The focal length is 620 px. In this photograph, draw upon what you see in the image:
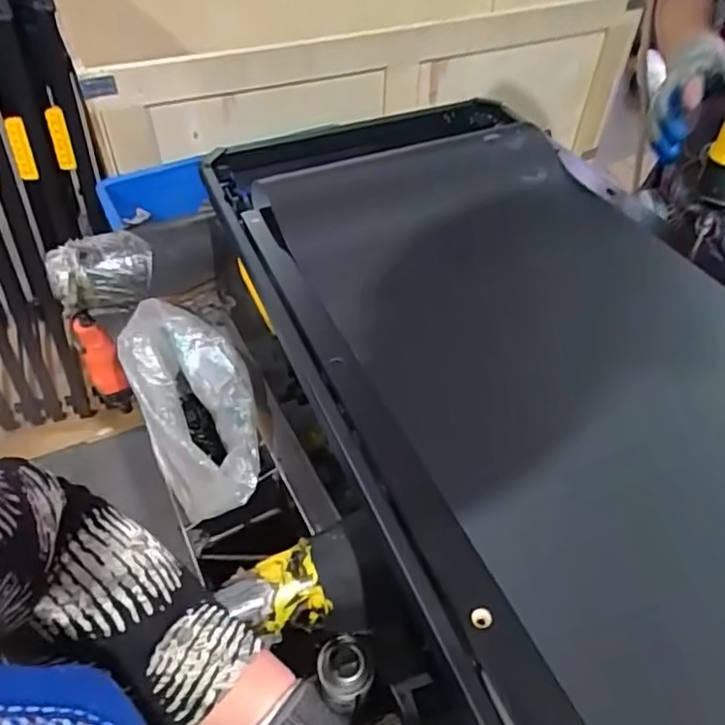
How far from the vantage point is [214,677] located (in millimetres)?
347

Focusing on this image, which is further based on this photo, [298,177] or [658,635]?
[298,177]

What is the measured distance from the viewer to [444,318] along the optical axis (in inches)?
27.52

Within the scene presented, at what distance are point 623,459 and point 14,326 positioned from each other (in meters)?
1.552

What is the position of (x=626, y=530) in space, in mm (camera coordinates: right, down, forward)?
(260, 165, 615)

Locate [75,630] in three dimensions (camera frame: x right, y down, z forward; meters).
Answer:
(-0.157, 0.146, 0.340)

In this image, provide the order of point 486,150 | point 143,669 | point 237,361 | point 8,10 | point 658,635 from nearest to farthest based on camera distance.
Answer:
point 143,669 → point 658,635 → point 237,361 → point 486,150 → point 8,10

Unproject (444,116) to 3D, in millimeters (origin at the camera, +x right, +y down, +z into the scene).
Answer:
(134, -404, 1017)

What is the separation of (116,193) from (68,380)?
0.733m

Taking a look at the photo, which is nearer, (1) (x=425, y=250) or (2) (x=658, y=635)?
(2) (x=658, y=635)

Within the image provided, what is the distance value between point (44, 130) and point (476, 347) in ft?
3.529

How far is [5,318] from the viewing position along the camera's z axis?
5.179ft

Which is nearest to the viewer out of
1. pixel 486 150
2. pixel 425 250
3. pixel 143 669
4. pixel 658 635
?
pixel 143 669

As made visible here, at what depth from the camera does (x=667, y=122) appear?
24.77 inches

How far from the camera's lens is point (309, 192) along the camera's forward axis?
779 millimetres

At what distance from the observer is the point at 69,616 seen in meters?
0.340

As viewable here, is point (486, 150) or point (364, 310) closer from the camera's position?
point (364, 310)

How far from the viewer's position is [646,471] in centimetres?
60.5

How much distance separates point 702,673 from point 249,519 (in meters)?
0.500

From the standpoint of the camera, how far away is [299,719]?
34.7 cm

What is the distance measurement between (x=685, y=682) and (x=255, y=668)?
1.449 feet

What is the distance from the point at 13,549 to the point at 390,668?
388mm

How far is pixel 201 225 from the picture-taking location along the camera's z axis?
0.876 m
